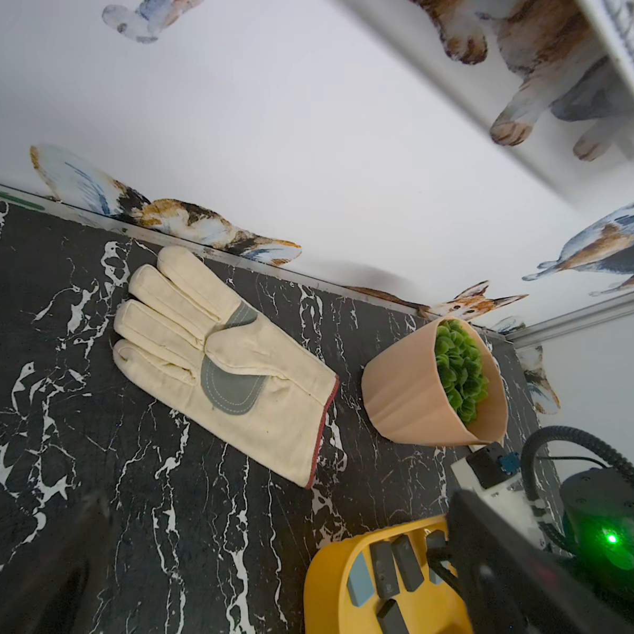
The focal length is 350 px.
(1) From the camera's view, would pushing the cream work glove on its left side make it slide toward the dark grey rectangular rubber eraser located at x=383, y=564?
Solution: Yes.
(2) To find the cream work glove in a copy of this photo flipped top-to-bottom, should you look on the right or left?
Solution: Left.
(3) Taking the top-left corner as the origin, which would have the minimum y pixel coordinate, the cream work glove or the blue eraser located at x=359, y=582?
Solution: The cream work glove.
